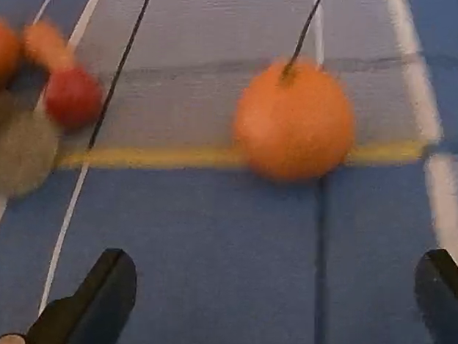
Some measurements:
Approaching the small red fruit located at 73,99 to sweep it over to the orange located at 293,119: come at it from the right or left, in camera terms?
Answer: left
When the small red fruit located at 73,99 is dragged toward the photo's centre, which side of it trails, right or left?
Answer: left
